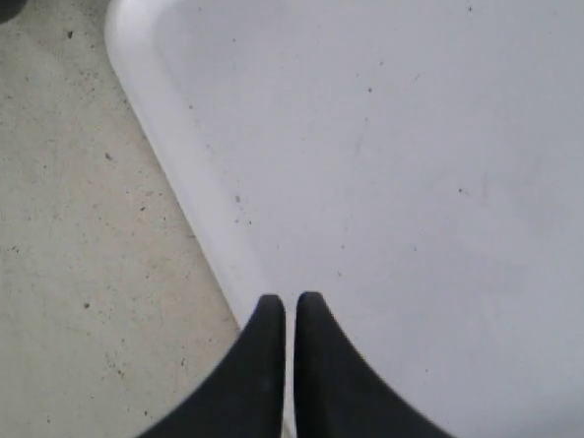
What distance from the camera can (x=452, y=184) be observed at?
18.7cm

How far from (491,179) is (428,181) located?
0.02 m

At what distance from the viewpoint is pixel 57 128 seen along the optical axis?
23.1 cm

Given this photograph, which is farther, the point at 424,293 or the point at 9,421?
the point at 9,421

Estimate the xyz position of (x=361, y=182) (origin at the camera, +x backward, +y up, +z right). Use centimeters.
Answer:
(-19.5, 1.5, 2.8)

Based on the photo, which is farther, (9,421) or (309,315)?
(9,421)

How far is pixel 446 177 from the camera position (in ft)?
0.61

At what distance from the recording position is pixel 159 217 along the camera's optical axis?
0.722 ft

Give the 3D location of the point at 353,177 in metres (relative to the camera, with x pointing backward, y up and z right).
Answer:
(-0.196, 0.017, 0.025)

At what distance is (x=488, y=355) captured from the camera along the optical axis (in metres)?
0.19

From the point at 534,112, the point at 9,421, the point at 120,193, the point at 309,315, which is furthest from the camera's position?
the point at 9,421

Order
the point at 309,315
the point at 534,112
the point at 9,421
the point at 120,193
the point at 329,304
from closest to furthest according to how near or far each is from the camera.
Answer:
the point at 309,315 < the point at 534,112 < the point at 329,304 < the point at 120,193 < the point at 9,421

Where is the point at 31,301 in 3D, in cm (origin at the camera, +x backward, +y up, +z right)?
(-23.9, -4.0, -12.6)

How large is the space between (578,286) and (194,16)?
0.19 meters

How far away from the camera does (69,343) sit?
23.4 centimetres

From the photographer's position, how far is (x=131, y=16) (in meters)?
0.21

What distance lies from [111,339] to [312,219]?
11.1 cm

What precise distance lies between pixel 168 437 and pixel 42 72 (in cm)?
22.1

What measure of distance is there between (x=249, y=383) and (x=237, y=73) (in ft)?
0.51

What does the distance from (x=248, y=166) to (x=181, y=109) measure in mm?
40

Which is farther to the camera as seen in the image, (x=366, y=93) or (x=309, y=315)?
(x=366, y=93)

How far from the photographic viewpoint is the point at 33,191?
9.28 inches

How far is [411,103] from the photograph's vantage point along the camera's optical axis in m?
0.19
